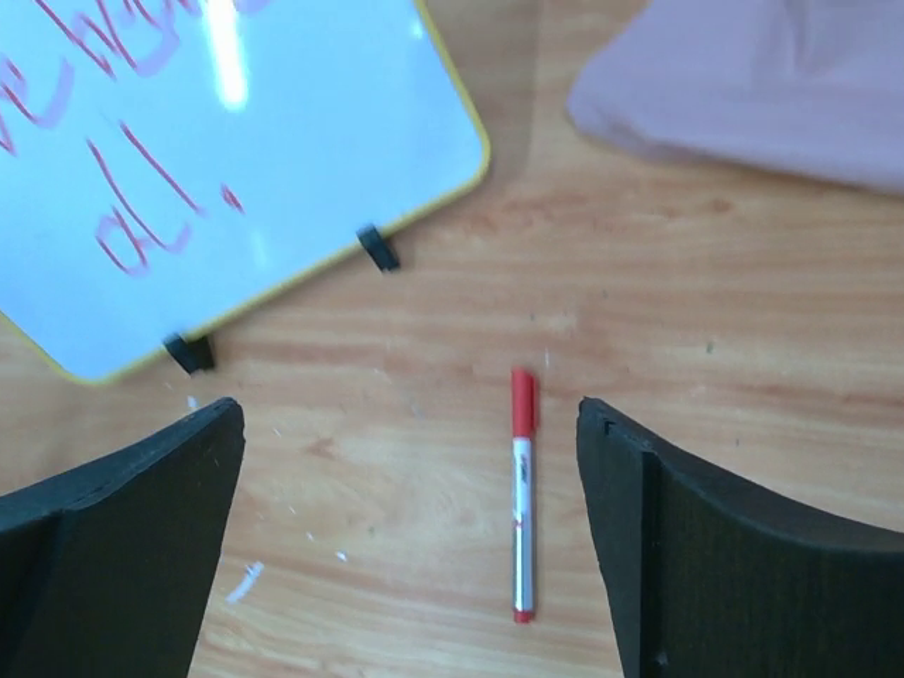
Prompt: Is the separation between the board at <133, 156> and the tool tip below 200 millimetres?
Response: no

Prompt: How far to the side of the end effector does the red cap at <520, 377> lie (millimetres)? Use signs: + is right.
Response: 58

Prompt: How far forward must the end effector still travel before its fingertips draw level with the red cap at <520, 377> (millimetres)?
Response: 134

